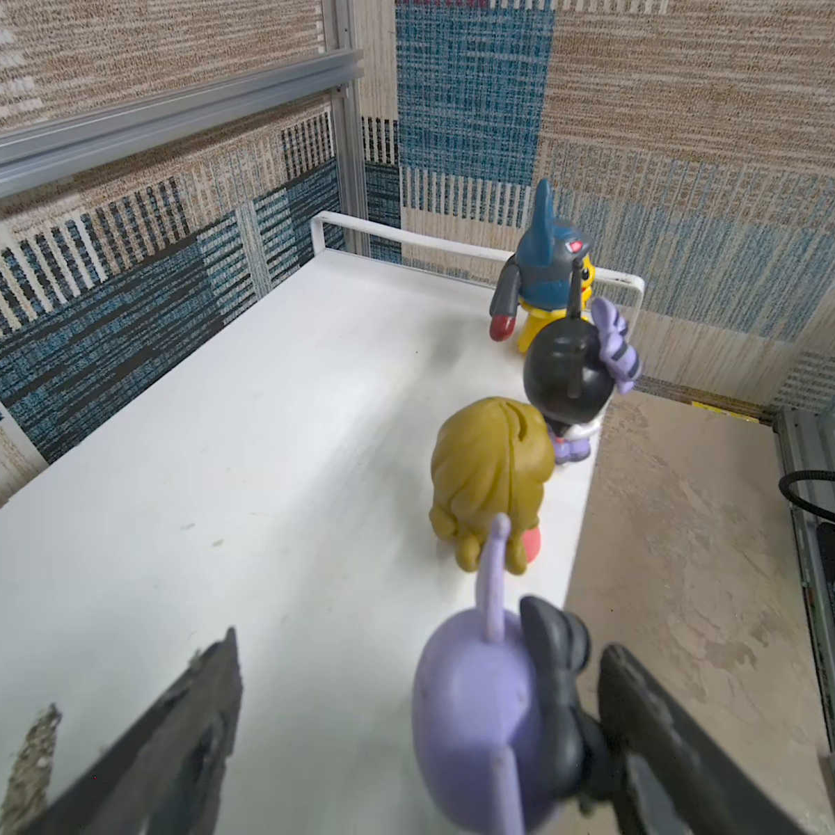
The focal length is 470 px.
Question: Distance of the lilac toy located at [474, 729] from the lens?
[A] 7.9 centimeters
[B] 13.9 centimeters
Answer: [A]

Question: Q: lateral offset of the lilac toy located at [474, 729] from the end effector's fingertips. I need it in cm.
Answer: 1.0 centimeters right

